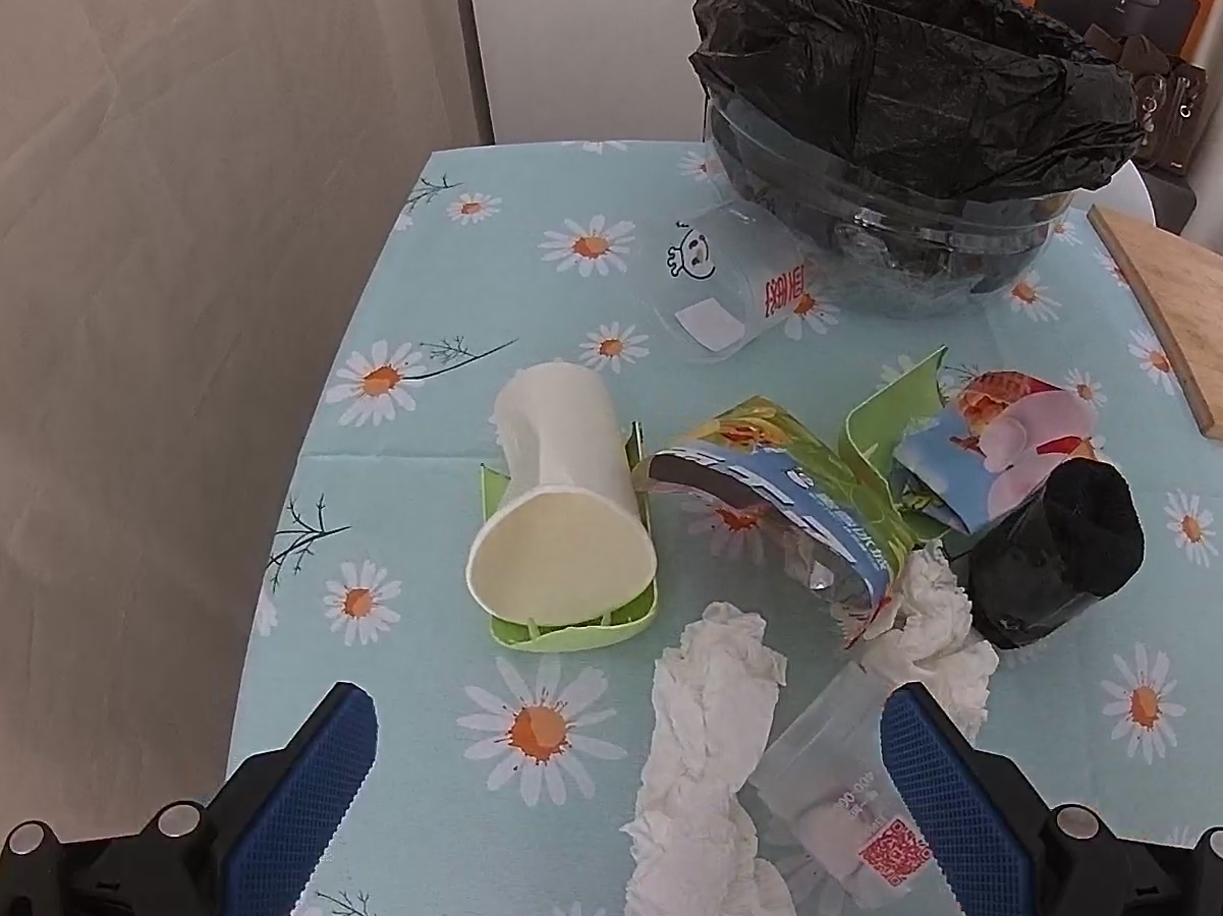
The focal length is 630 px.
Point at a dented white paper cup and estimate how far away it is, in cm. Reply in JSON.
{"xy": [562, 552], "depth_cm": 21.3}
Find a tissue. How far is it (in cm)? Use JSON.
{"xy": [709, 910], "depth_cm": 18.7}
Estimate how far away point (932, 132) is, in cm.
21.0
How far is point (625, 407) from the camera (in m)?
0.313
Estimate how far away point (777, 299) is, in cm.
29.1
